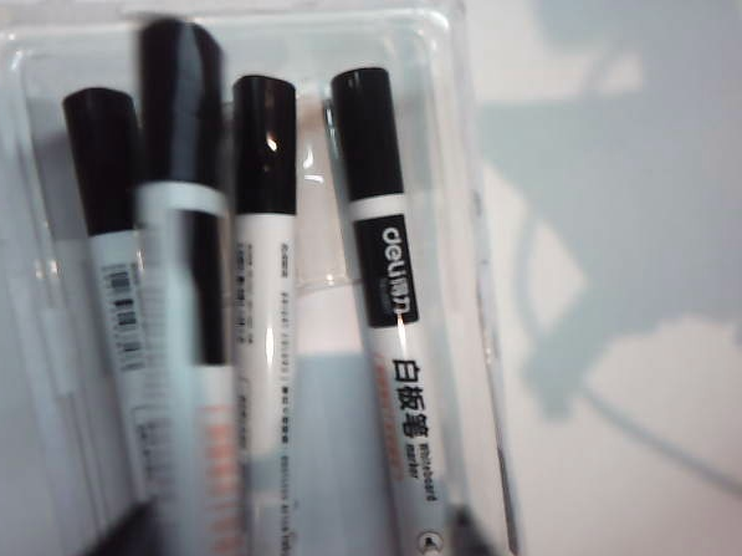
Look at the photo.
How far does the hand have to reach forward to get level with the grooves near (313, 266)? 71 millimeters.
